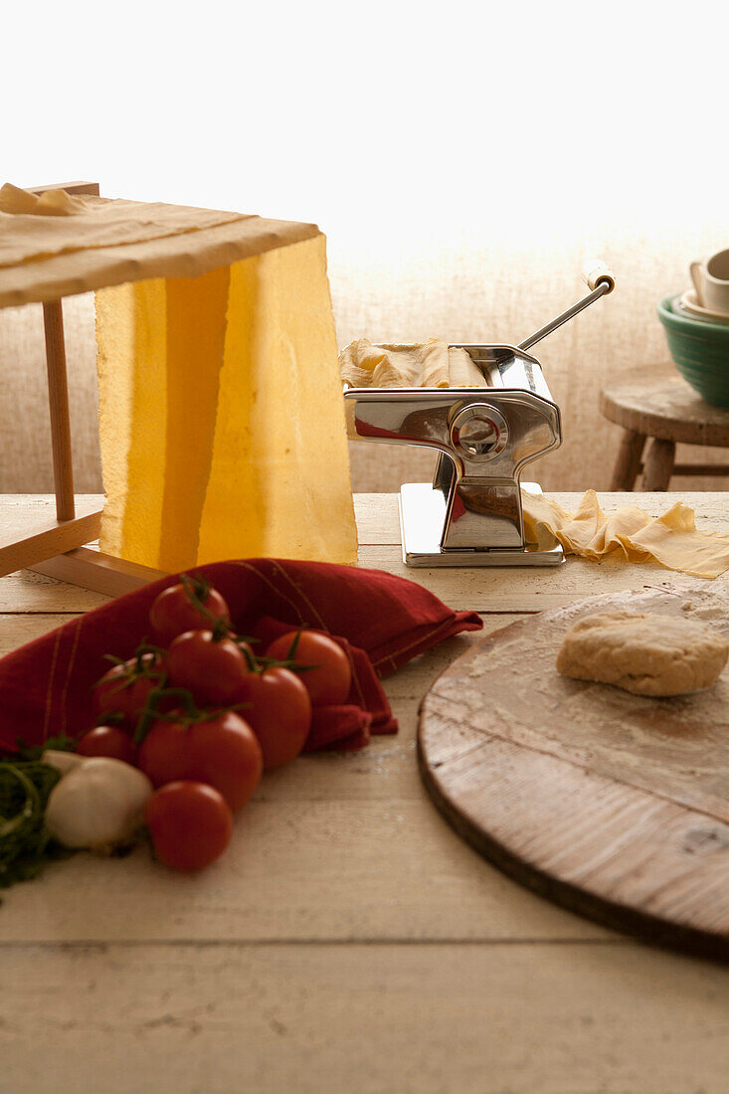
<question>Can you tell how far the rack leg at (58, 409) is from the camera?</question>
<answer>124.5cm</answer>
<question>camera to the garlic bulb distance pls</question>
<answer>88.4cm</answer>
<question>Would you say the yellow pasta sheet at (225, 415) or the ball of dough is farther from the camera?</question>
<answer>the yellow pasta sheet</answer>
